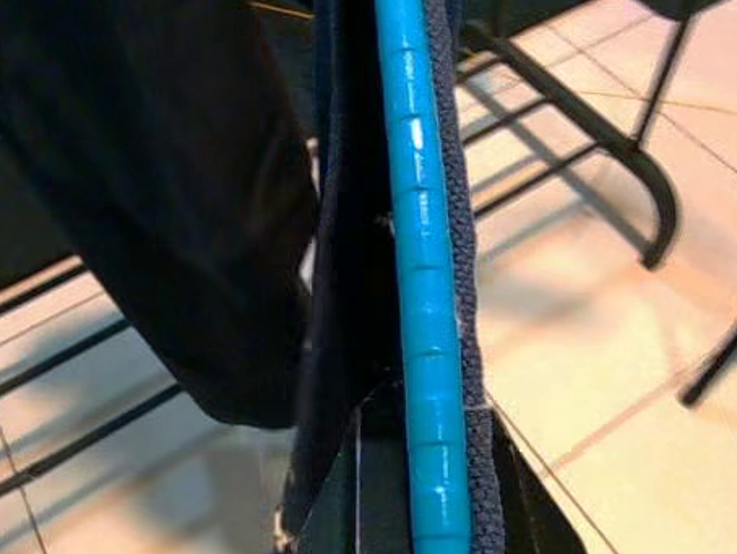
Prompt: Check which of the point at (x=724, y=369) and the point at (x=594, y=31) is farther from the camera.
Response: the point at (x=594, y=31)

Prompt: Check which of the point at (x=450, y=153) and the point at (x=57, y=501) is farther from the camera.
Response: the point at (x=57, y=501)

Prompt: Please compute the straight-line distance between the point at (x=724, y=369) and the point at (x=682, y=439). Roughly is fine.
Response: around 4 inches

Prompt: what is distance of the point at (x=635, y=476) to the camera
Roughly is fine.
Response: around 28 inches

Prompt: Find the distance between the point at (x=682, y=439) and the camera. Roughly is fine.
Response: around 29 inches

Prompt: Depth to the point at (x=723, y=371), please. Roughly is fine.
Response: around 30 inches

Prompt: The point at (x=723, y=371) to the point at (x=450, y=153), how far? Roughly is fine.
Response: around 32 inches

